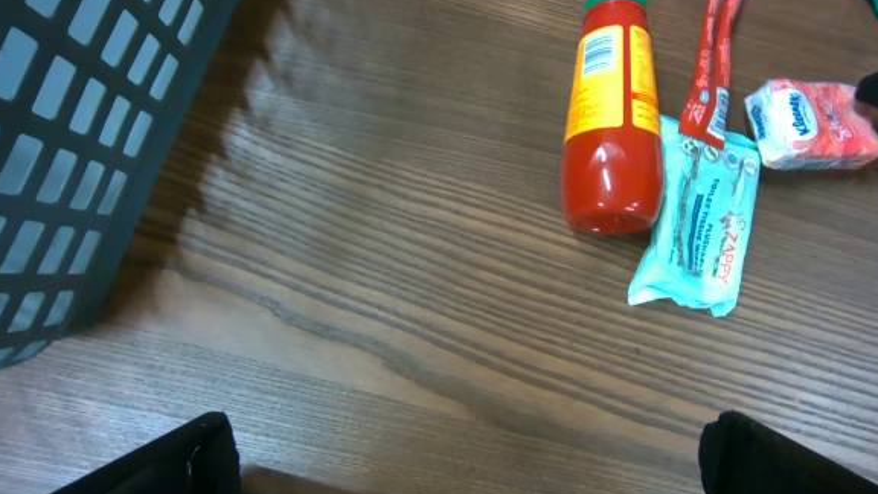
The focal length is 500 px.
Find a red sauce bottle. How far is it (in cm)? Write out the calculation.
Location: (613, 186)
Edge pixels: (569, 111), (657, 111)
Apparent size = 657 − 569 = 88 px
Physical size ≈ 5.2 cm
Distance from the camera = focal length × physical size / apparent size = 500 × 5.2 / 88 = 29.5 cm
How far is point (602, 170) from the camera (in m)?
0.284
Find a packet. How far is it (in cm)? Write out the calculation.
Location: (813, 133)
Edge pixels: (752, 124), (871, 124)
Apparent size = 871 − 752 = 119 px
Physical size ≈ 7.6 cm
Distance from the camera = focal length × physical size / apparent size = 500 × 7.6 / 119 = 31.9 cm
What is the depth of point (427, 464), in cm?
32.4
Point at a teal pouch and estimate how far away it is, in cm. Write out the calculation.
Location: (691, 269)
Edge pixels: (681, 304), (711, 148)
Apparent size = √((711 − 681)² + (304 − 148)²) = 159 px
Physical size ≈ 10.1 cm
Distance from the camera = focal length × physical size / apparent size = 500 × 10.1 / 159 = 31.8 cm
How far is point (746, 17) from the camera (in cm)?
35.3
